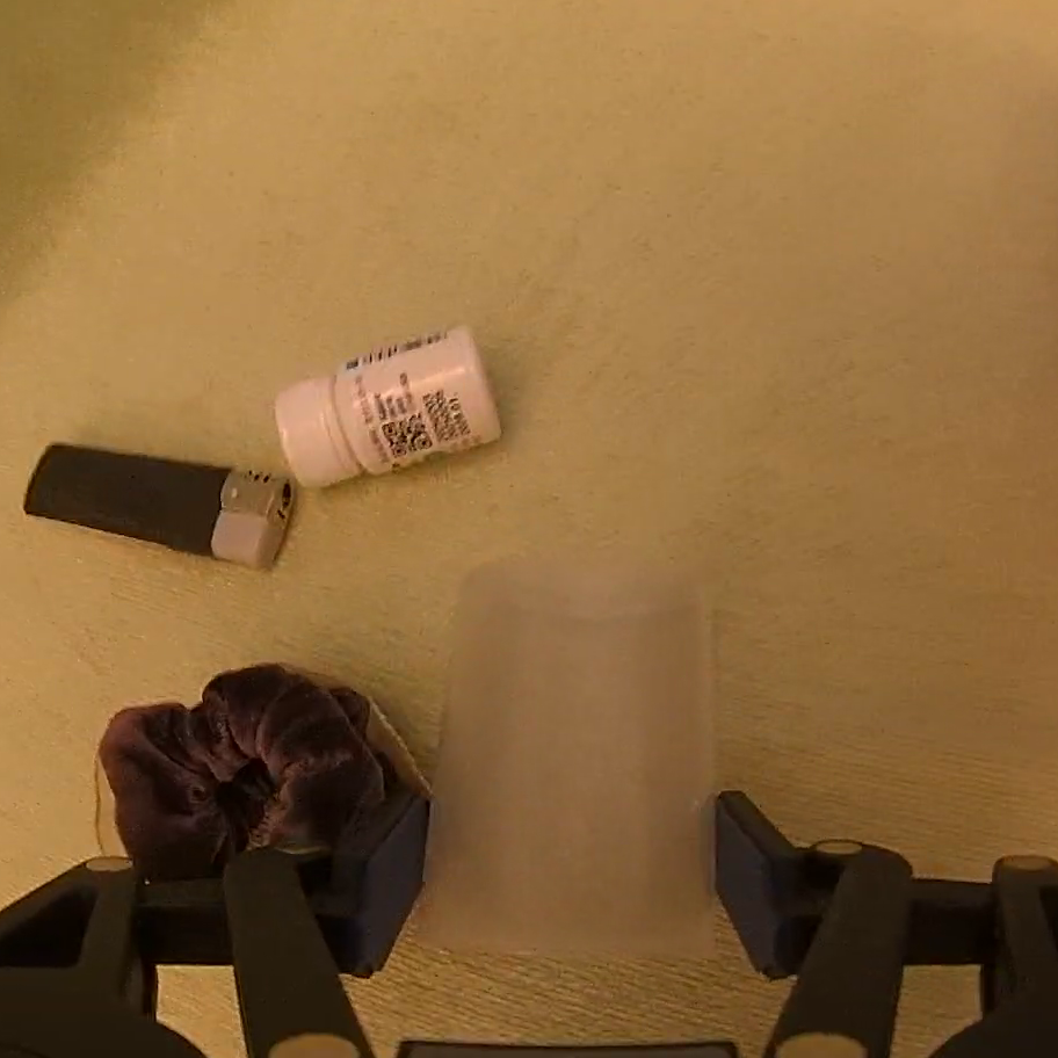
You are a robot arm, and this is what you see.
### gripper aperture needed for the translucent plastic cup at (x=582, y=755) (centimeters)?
5 cm.

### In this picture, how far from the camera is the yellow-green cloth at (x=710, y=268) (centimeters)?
19 cm.

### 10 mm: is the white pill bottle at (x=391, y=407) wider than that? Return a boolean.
True

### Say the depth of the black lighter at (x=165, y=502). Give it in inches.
7 in.

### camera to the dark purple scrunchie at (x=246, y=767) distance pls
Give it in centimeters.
14 cm.

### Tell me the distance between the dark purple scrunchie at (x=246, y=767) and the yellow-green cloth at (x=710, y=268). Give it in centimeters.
14 cm.

